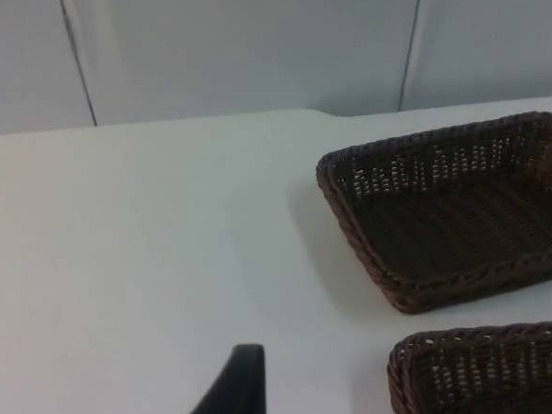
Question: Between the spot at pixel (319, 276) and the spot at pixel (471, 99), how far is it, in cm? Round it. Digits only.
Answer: 40

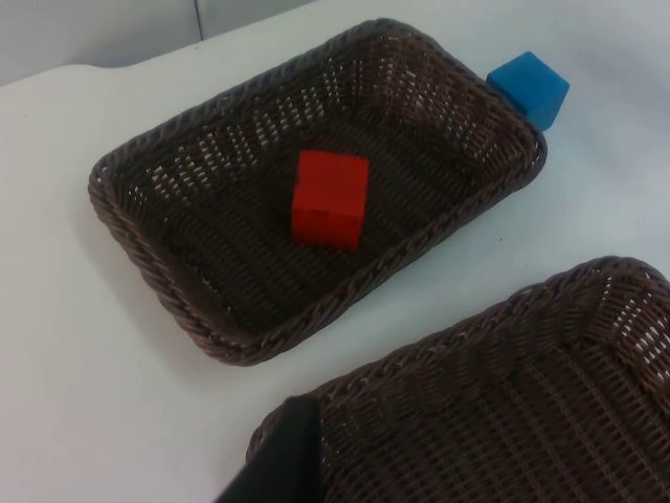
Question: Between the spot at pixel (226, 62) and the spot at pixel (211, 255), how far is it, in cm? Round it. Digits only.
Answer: 22

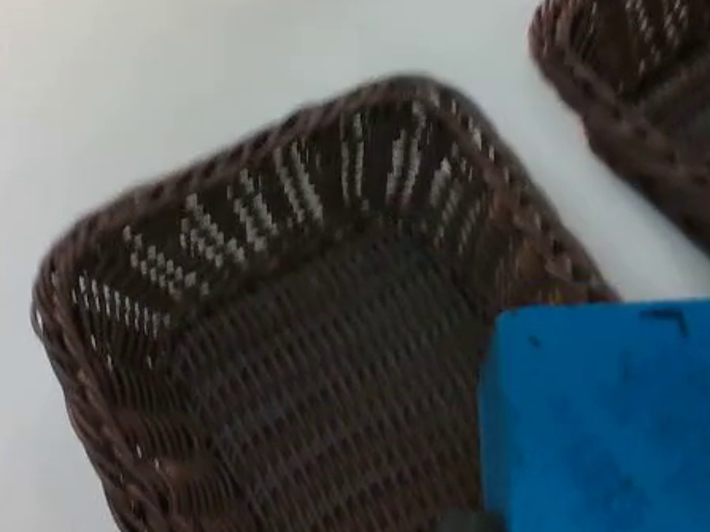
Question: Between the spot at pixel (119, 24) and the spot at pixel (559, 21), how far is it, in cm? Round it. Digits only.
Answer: 23

